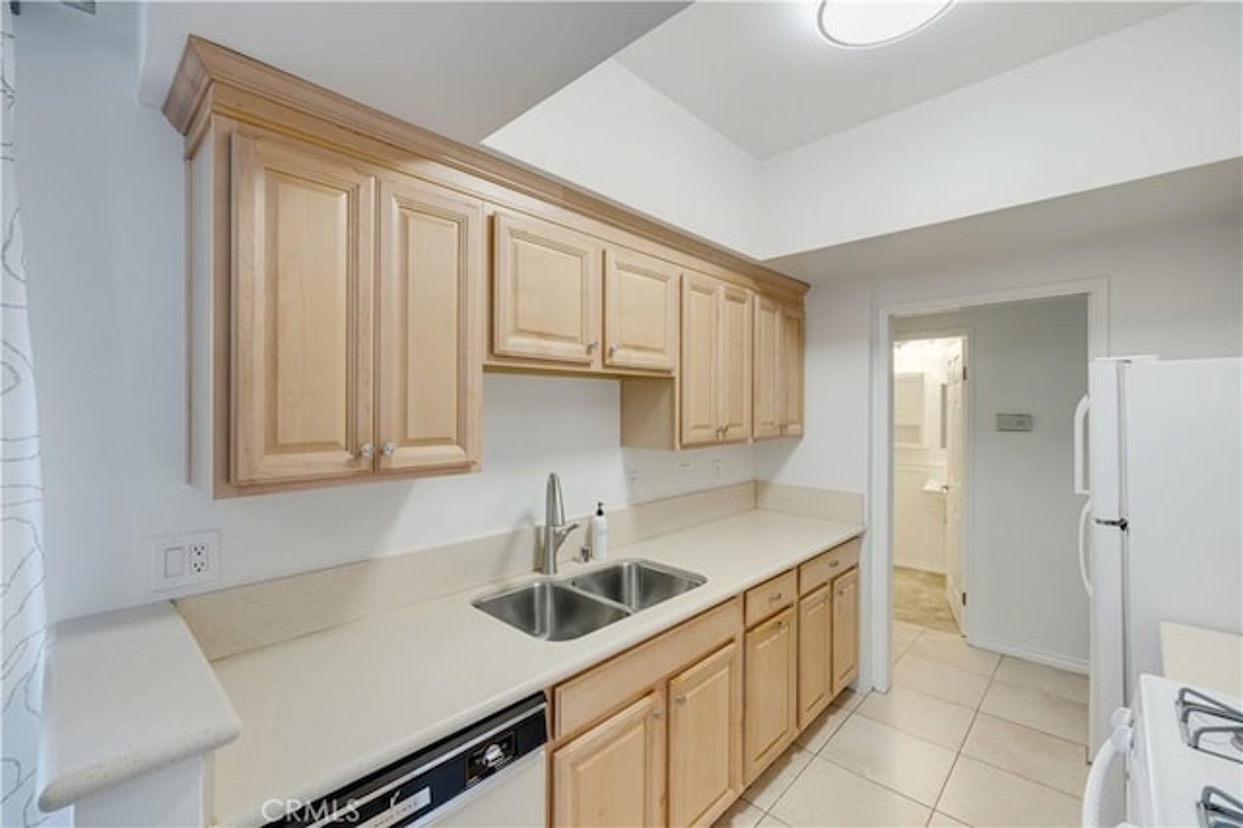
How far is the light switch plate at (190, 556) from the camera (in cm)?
126.3
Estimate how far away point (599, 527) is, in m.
2.13
